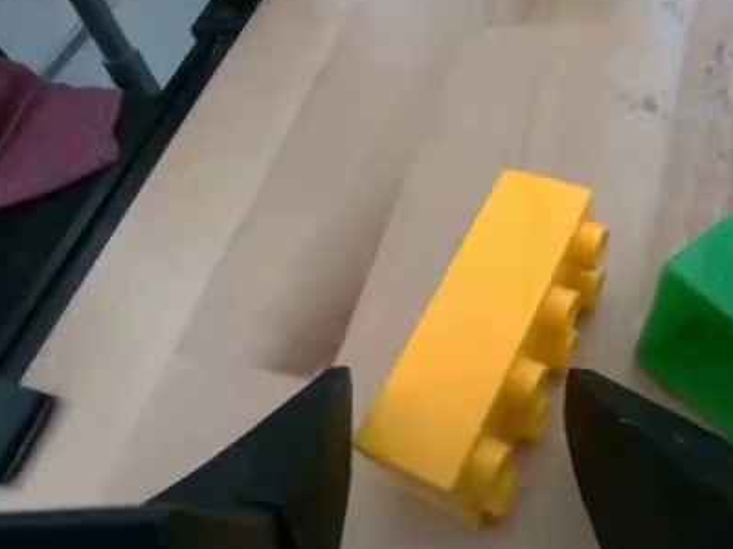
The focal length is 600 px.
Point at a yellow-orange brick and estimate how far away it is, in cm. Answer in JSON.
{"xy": [460, 408], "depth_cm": 9.9}
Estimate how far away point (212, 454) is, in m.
0.142
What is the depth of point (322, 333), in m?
0.152
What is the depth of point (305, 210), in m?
0.176
